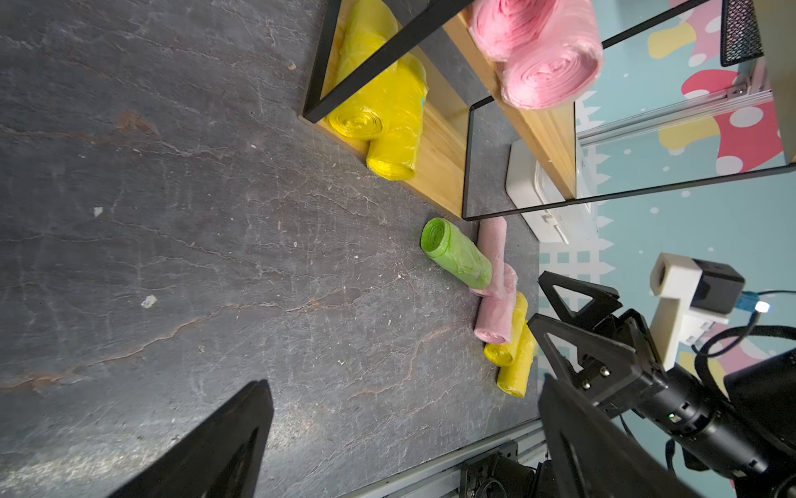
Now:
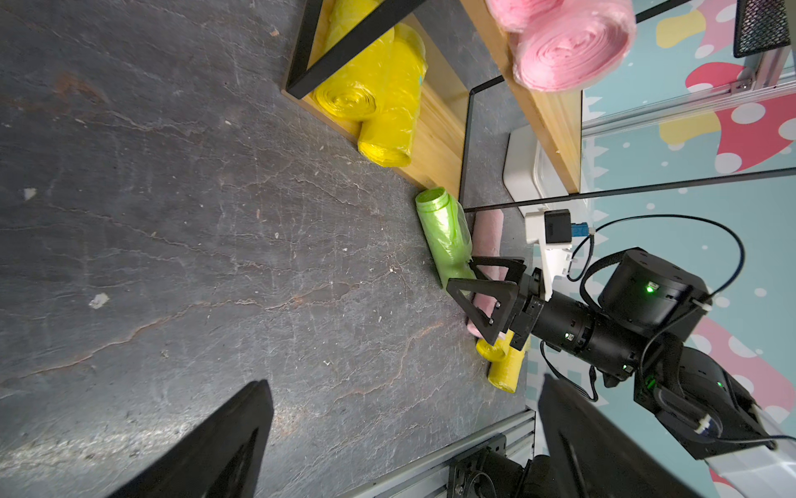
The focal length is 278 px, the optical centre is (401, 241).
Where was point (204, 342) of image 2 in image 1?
[234, 340]
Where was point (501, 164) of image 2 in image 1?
[503, 174]
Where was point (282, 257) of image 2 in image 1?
[300, 264]
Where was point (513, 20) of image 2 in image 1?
[498, 51]
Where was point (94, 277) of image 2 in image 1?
[145, 280]
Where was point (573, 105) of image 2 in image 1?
[565, 118]
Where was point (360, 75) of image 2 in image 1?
[367, 100]
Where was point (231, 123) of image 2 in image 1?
[256, 146]
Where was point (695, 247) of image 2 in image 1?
[700, 250]
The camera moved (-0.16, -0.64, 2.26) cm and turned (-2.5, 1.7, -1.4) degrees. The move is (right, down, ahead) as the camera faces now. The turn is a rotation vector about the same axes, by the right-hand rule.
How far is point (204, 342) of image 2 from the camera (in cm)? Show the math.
Same point in image 1: (234, 340)
Lens distortion: small
Without the rotation = (234, 340) rotated by (2.5, -1.7, 1.4) degrees = (223, 324)
Parallax in x = 223 - 204 = 19 px
Pixels from centre = 223 - 401 = -178 px
Depth = (focal length * move right - pixels from centre * move ahead) / parallax = (278 * (-0.16) - (-178) * 2.26) / 19 = (-44.48 - (-402.28)) / 19 = 357.8 / 19 = 18.8 cm
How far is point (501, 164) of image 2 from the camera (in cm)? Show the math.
Same point in image 1: (503, 174)
Lens distortion: small
Without the rotation = (503, 174) rotated by (2.5, -1.7, 1.4) degrees = (497, 164)
Parallax in x = 497 - 501 = -4 px, too small to triangulate
Depth: about 59.1 cm
